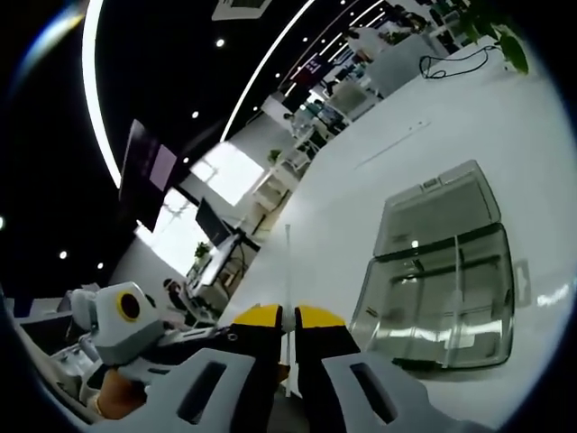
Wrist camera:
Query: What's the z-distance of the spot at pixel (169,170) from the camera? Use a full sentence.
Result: The spot at pixel (169,170) is at a depth of 70.2 cm.
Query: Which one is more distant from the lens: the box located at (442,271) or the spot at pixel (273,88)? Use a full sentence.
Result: Between the box located at (442,271) and the spot at pixel (273,88), the greater distance from the camera belongs to the spot at pixel (273,88).
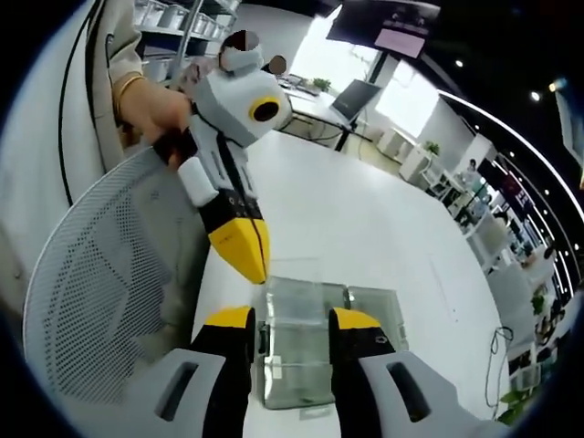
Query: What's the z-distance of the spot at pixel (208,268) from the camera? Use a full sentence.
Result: The spot at pixel (208,268) is at a depth of 25.0 cm.
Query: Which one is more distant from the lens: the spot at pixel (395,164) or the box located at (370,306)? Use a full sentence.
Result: Between the spot at pixel (395,164) and the box located at (370,306), the greater distance from the camera belongs to the spot at pixel (395,164).
